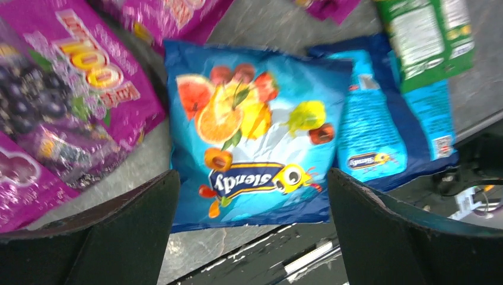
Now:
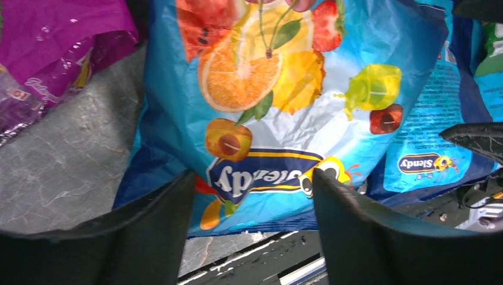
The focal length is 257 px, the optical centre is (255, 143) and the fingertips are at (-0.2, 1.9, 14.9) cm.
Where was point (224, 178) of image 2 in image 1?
[219, 182]
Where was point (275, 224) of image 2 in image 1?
[268, 218]
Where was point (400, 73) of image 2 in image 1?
[323, 104]
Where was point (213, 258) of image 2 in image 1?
[229, 248]
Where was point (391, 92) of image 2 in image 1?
[320, 116]
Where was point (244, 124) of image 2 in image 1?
[226, 149]
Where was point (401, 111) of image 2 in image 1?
[332, 127]
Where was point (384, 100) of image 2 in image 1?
[317, 122]
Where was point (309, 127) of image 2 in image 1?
[269, 146]
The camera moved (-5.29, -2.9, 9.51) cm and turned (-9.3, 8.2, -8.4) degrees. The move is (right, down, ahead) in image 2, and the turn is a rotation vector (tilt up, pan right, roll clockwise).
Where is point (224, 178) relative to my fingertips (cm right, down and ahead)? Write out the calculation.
Same point in image 1: (219, 182)
Lens distortion: small
Corrected for the turn = (219, 182) rotated by (9.3, -8.2, 8.4) degrees = (179, 132)
Disparity in y = 132 − 178 = -46 px
Pixels from centre = 132 − 143 = -11 px
Depth = (focal length × move down − pixels from centre × move ahead) / disparity = (257 × (-2.9) − (-11) × 9.51) / (-46) = (-745.3 − (-104.61)) / (-46) = -640.69 / (-46) = 13.9 cm
Right of the camera = (x − centre x) × depth / focal length = (224 − 255) × 13.9 / 257 = -1.7 cm
Down from the camera = (y − centre y) × depth / focal length = (178 − 143) × 13.9 / 257 = 1.9 cm
Offset = (right, down, depth) − fingertips = (-1.7, 1.9, 13.9) − (-0.2, 1.9, 14.9) = (-1.5, 0.0, -1.0) cm
Between the fingers? yes
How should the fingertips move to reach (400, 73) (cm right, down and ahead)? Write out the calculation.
Same point in image 1: (323, 104)
Lens distortion: small
Corrected for the turn = (323, 104) rotated by (9.3, -8.2, 8.4) degrees = (295, 70)
Disparity in x = 295 − 400 = -105 px
Pixels from centre = 295 − 255 = 40 px
Depth = (focal length × move right − pixels from centre × move ahead) / disparity = (257 × (-5.29) − 40 × 9.51) / (-105) = (-1359.53 − 380.4) / (-105) = -1739.93 / (-105) = 16.6 cm
Right of the camera = (x − centre x) × depth / focal length = (400 − 255) × 16.6 / 257 = 9.4 cm
Down from the camera = (y − centre y) × depth / focal length = (73 − 143) × 16.6 / 257 = -4.5 cm
Offset = (right, down, depth) − fingertips = (9.4, -4.5, 16.6) − (-0.2, 1.9, 14.9) = (9.6, -6.4, 1.7) cm
Between the fingers? no
